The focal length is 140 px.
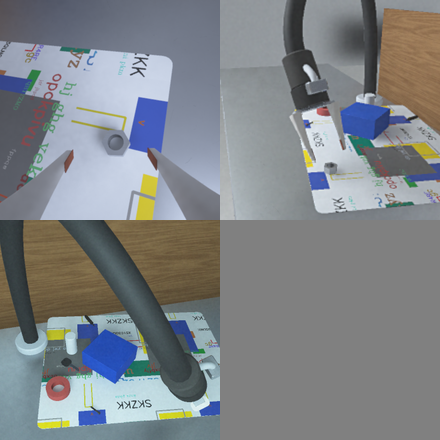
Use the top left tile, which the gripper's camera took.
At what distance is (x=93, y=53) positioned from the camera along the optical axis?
0.219 meters

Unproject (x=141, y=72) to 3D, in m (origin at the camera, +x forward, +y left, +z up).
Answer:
(0.193, -0.042, 0.051)

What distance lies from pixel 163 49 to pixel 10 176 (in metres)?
0.253

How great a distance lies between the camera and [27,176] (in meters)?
0.160

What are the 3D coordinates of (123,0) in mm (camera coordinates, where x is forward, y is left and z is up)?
(261, -24, 199)

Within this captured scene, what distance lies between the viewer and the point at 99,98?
0.186 m

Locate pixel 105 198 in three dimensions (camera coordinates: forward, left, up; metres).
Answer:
(0.141, 0.004, -0.087)

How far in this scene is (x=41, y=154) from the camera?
0.168 metres

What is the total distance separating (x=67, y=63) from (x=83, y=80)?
4.4 centimetres

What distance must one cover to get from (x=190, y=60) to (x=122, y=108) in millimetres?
111

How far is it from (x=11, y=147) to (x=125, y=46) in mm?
207

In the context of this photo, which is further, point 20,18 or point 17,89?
point 20,18

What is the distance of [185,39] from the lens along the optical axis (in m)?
0.206

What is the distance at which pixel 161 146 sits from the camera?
0.153 m

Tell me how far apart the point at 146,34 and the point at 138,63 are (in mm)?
58

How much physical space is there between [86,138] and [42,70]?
133 millimetres

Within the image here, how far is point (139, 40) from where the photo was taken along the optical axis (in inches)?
8.56

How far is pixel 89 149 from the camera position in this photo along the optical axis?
16.2 centimetres

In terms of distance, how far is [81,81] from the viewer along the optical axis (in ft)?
0.661
